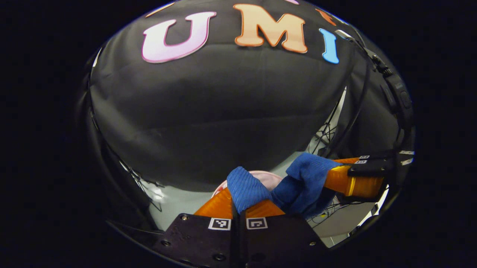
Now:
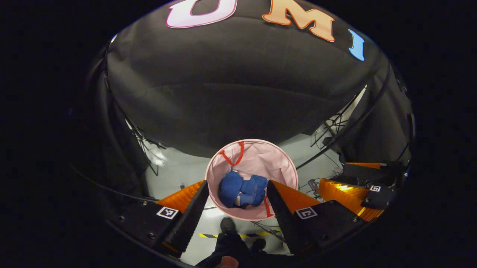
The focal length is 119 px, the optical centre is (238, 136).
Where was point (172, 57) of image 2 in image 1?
[154, 98]
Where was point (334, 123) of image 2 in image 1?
[324, 133]
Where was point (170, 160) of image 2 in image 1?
[171, 197]
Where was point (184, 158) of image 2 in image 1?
[184, 195]
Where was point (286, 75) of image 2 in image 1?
[268, 103]
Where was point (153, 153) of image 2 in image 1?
[152, 192]
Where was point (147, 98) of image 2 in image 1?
[138, 141]
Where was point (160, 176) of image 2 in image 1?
[164, 212]
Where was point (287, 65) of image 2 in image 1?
[267, 92]
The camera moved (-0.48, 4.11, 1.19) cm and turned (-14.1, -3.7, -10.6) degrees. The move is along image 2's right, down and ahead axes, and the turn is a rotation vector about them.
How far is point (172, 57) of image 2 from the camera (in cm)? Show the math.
Same point in image 1: (154, 98)
Lens distortion: too large to triangulate
Estimated depth ~ 29.5 cm
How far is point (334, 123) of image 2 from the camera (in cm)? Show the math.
Same point in image 1: (324, 133)
Lens distortion: too large to triangulate
Estimated depth ~ 88.4 cm
